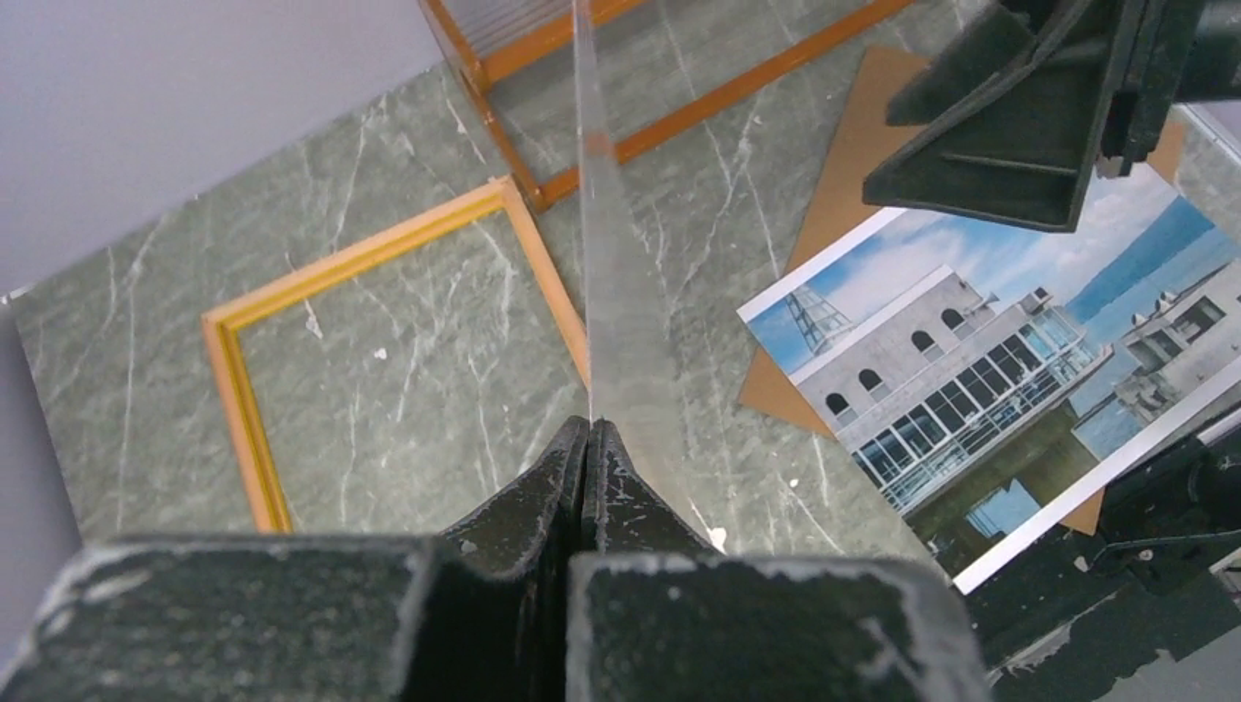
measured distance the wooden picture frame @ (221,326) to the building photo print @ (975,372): 70.8 centimeters.
